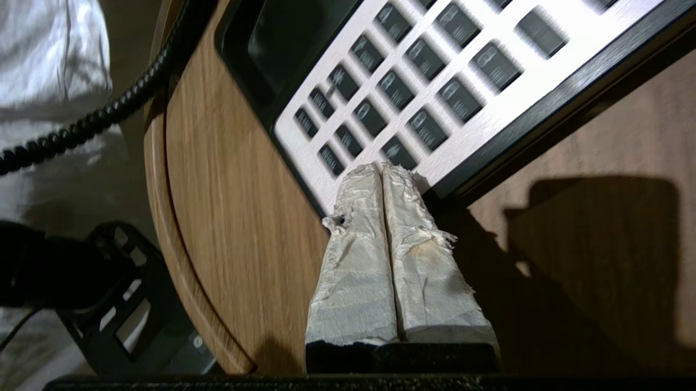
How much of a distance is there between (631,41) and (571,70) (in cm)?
1.5

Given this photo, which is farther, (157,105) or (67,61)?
(67,61)

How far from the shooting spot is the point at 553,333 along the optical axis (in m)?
0.144

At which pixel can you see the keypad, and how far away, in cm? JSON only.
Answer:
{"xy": [412, 92], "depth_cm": 12.9}

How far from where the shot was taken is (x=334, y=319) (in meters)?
0.072

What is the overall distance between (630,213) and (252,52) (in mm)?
192

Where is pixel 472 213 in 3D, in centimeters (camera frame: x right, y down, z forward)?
(5.6, 0.7, 15.9)

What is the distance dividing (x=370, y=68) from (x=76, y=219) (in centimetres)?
56.5

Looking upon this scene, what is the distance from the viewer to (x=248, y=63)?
0.190 m

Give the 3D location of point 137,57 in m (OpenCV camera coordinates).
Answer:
(-0.258, -0.173, 0.422)

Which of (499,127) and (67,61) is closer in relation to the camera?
(499,127)

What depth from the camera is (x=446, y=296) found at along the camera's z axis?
77 millimetres

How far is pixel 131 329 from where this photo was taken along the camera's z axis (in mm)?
446

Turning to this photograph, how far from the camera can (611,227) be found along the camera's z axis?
0.435ft

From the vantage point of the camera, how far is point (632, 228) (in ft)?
0.425

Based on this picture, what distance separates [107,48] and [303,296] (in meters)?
0.367

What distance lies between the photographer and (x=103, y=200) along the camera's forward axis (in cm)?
52.5

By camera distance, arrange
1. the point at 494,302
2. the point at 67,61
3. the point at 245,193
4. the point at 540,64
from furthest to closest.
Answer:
the point at 67,61, the point at 245,193, the point at 494,302, the point at 540,64
